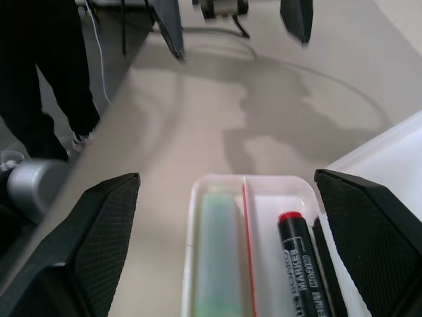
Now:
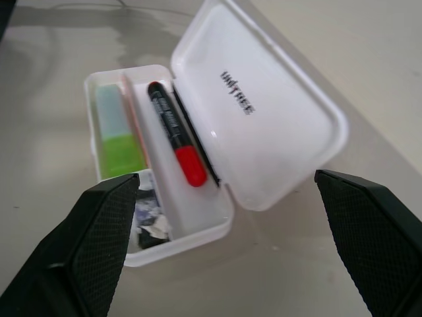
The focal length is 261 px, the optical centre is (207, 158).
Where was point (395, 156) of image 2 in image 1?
out of view
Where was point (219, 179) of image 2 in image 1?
out of view
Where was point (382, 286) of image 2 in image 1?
on the gripper
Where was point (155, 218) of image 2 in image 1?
out of view
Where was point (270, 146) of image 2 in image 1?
out of view
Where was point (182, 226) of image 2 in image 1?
out of view
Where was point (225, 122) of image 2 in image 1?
out of view
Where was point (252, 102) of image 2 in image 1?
out of view
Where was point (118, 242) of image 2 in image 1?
on the gripper
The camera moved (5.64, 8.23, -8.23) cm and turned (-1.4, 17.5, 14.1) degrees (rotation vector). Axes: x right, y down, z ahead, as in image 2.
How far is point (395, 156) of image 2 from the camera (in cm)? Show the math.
Match in image 1: out of view, so can't triangulate
Estimated depth ≈ 24.0 cm
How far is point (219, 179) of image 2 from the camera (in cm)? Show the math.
Match in image 1: out of view, so can't triangulate
Estimated depth ≈ 20.9 cm
